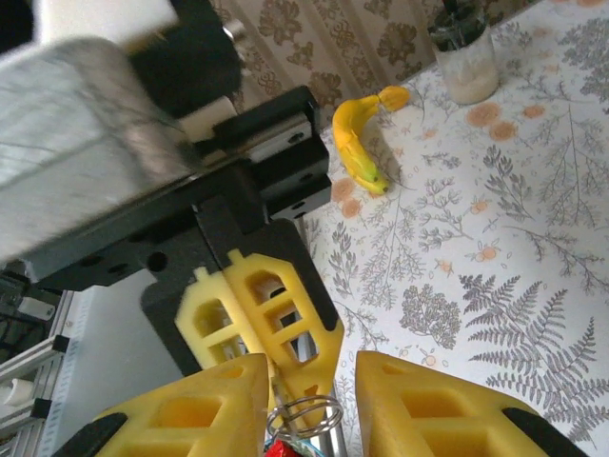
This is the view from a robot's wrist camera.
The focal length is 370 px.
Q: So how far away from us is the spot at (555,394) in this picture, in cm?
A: About 29cm.
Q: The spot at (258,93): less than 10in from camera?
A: Nope.
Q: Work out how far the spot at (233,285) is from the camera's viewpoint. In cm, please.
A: About 11cm.
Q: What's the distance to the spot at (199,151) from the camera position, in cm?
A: About 12cm.
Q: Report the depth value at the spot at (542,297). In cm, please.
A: About 33cm.
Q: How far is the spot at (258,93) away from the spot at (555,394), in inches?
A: About 23in.
